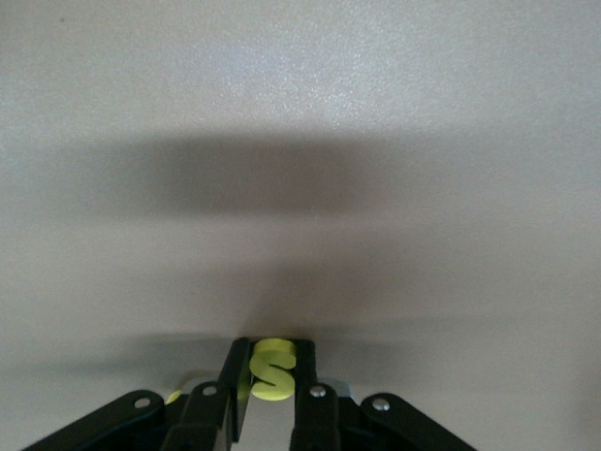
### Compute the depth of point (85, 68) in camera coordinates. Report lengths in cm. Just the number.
13.3

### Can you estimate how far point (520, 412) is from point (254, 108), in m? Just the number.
0.170

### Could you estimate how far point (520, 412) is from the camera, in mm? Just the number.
162

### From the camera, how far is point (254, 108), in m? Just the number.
0.134

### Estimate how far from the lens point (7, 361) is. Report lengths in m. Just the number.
0.165

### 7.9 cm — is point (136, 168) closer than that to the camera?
nope

